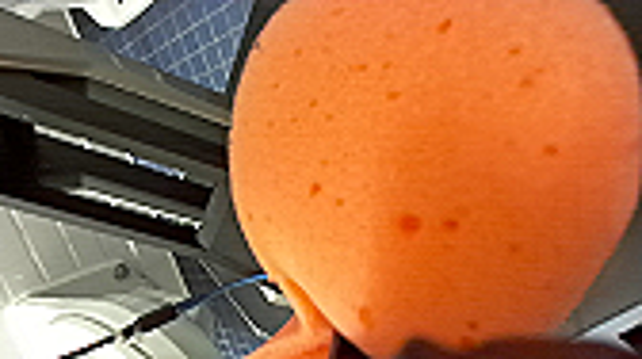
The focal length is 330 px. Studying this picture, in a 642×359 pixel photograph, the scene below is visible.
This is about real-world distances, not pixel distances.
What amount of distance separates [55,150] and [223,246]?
0.16 metres

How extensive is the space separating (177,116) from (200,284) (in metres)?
0.97

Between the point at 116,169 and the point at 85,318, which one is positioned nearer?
the point at 116,169

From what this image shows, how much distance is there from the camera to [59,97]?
207mm

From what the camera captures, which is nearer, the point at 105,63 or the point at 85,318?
the point at 105,63

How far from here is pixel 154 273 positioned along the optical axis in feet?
3.57

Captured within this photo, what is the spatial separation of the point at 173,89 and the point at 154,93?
0.01 m

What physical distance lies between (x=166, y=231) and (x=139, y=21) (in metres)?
0.84

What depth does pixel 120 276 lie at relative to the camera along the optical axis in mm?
1036

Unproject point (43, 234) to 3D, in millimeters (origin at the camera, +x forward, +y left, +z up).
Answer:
(896, 725, -142)

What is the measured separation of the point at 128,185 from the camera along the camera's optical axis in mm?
291

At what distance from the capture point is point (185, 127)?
25.4cm

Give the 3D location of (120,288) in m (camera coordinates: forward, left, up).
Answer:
(1.016, 0.586, -0.325)

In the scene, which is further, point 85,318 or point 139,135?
point 85,318

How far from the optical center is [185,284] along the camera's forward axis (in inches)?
45.47

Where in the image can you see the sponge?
(422, 173)

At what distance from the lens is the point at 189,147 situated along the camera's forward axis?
22.5 cm

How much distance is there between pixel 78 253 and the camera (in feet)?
3.16
